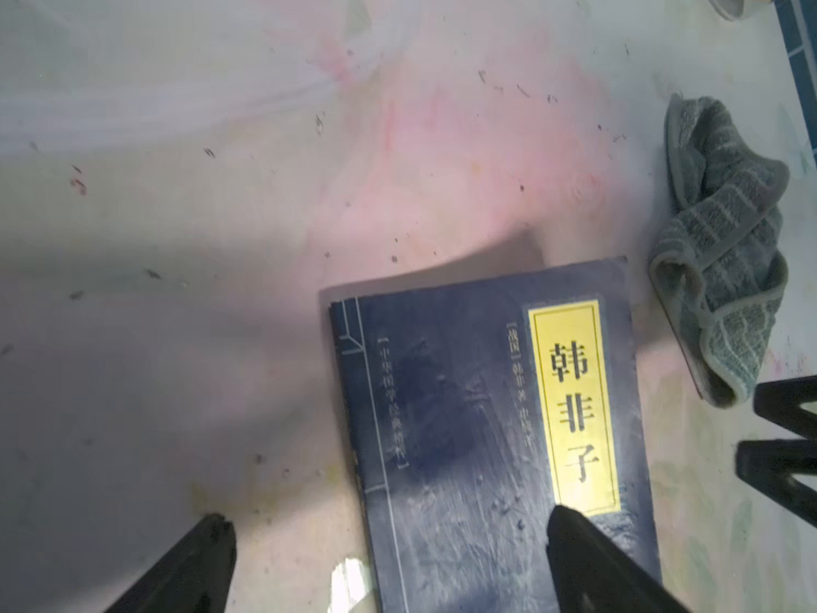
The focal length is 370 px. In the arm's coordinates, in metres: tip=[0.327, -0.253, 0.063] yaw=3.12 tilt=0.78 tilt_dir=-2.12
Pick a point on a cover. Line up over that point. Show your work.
Cover: at (473, 439)
Going straight down, the gripper lands at: (332, 474)
Offset right in the picture: about 0.051 m
Offset up in the picture: about 0.010 m
Picture right, in the arm's axes = (cos(yaw), sin(yaw)) = (cos(3.12), sin(3.12)) = (-1.000, 0.022)
Picture up, in the arm's axes = (-sin(yaw), cos(yaw)) = (-0.022, -1.000)
Move = offset right * picture right + offset up * picture up = 0.051 * (-1.000, 0.022) + 0.010 * (-0.022, -1.000) = (-0.051, -0.009) m
Goal = tip + move = (0.327, -0.253) + (-0.051, -0.009) = (0.276, -0.262) m
Length of the move = sqrt((-0.051)^2 + (-0.009)^2) = 0.052 m
Lined up before moving (within 0.02 m)? 0.052 >= 0.02, so no
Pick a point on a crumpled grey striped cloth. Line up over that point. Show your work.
Crumpled grey striped cloth: at (723, 254)
Going straight down, the gripper lands at: (332, 474)
Offset right in the picture: about 0.259 m
Offset up in the picture: about 0.110 m
Picture right, in the arm's axes = (cos(yaw), sin(yaw)) = (cos(3.12), sin(3.12)) = (-1.000, 0.022)
Picture up, in the arm's axes = (-sin(yaw), cos(yaw)) = (-0.022, -1.000)
Move = offset right * picture right + offset up * picture up = 0.259 * (-1.000, 0.022) + 0.110 * (-0.022, -1.000) = (-0.261, -0.104) m
Goal = tip + move = (0.327, -0.253) + (-0.261, -0.104) = (0.066, -0.357) m
Length of the move = sqrt((-0.261)^2 + (-0.104)^2) = 0.281 m
Lined up before moving (within 0.02 m)? 0.281 >= 0.02, so no
